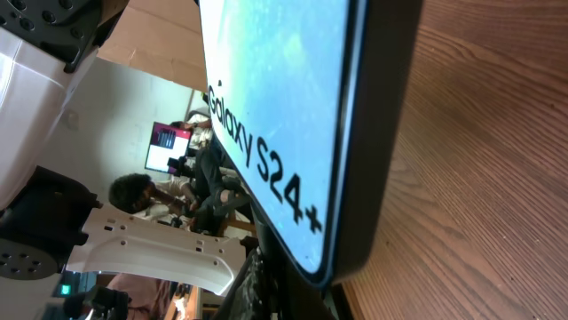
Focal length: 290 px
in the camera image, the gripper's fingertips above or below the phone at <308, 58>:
below
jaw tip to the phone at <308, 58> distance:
7.6 cm
